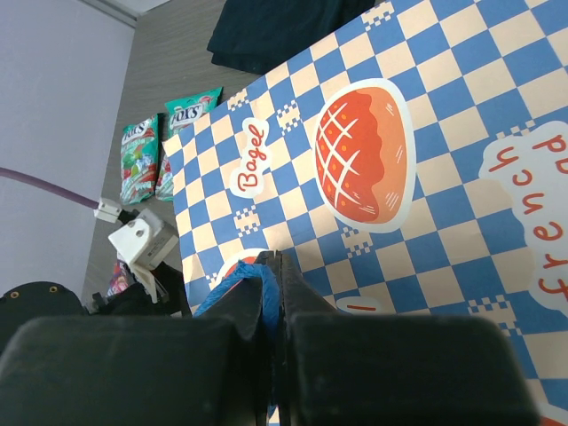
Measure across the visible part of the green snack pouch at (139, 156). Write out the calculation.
Physical size ≈ 14.4 cm
Edges: (138, 202), (140, 124)
Size in pixels = √((140 - 138)² + (202 - 124)²) = 78 px
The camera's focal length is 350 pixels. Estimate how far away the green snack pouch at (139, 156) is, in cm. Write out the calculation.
Depth = focal length · physical size / size in pixels = 350 · 14.4 / 78 = 64.6 cm
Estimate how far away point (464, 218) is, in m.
0.119
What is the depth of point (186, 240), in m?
0.172
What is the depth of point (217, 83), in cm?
53.0
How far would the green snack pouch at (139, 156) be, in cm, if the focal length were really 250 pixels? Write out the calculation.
Depth = focal length · physical size / size in pixels = 250 · 14.4 / 78 = 46.2 cm
